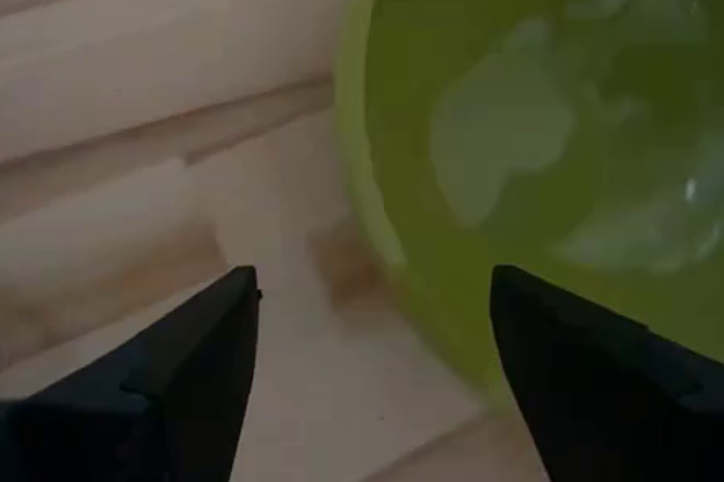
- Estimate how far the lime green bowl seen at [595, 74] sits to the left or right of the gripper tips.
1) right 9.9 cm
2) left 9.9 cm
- 1) right 9.9 cm
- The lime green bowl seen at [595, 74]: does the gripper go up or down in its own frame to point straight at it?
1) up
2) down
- 1) up
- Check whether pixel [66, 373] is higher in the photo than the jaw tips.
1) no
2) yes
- 1) no
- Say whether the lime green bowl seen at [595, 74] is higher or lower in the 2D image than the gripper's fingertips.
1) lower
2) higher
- 2) higher
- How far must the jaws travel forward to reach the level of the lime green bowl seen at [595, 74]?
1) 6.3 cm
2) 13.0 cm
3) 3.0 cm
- 2) 13.0 cm
